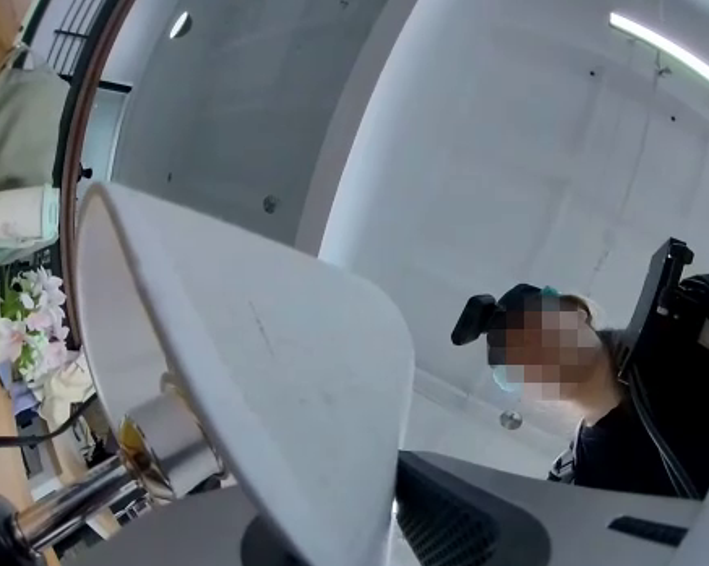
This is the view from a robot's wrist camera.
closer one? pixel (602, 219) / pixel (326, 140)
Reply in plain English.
Pixel (326, 140) sits closer.
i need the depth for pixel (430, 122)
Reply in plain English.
2.00 metres or so.
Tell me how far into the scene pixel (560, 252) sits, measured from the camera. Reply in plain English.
The depth is 1.78 metres.
